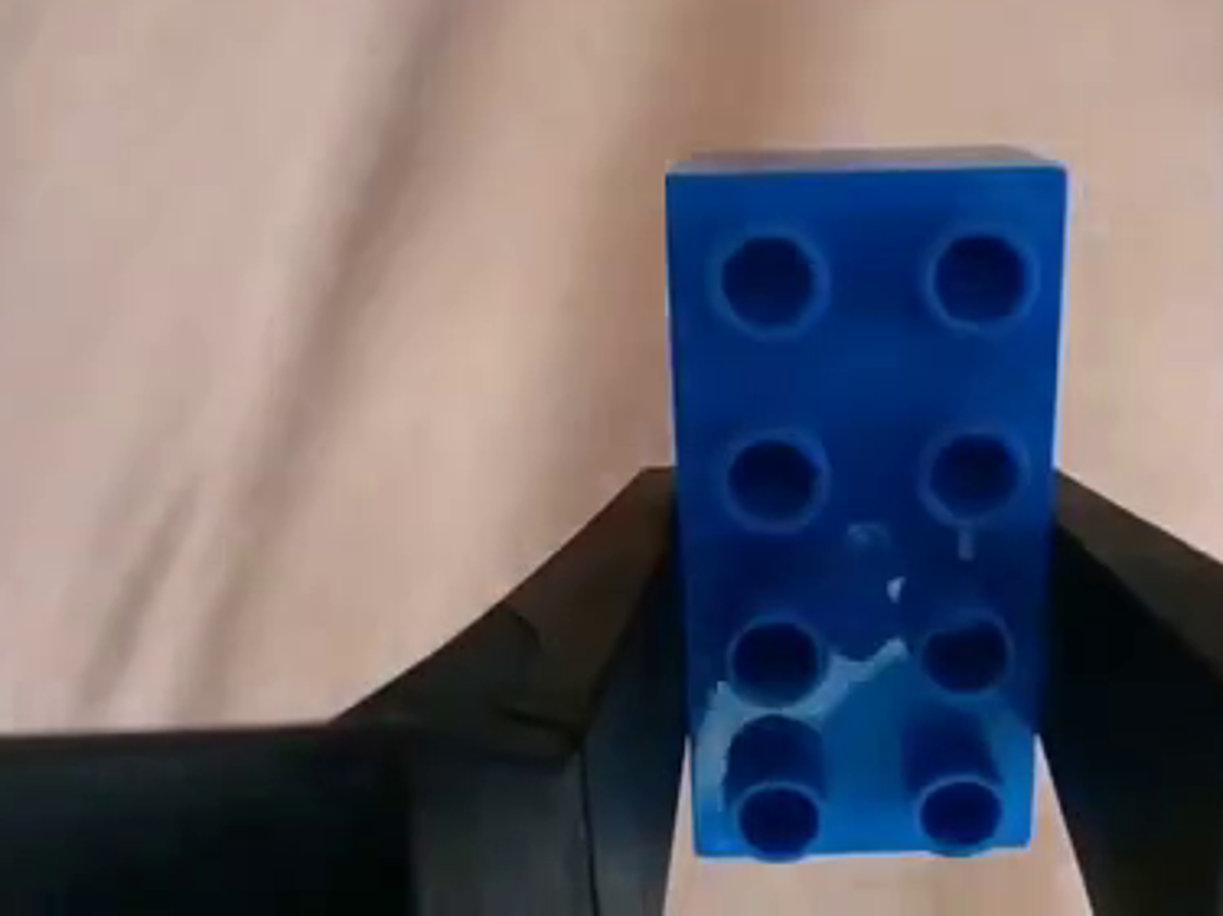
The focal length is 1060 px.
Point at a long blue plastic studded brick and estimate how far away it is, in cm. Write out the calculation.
Location: (862, 265)
Opposite edges: (679, 505), (1051, 505)
Apparent size = 1051 − 679 = 372 px
True size ≈ 3.0 cm
Depth = focal length × true size ÷ apparent size = 1060 × 3.0 ÷ 372 = 8.5 cm
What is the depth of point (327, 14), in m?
0.20
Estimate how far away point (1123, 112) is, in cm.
24.5
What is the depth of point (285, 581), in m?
0.17
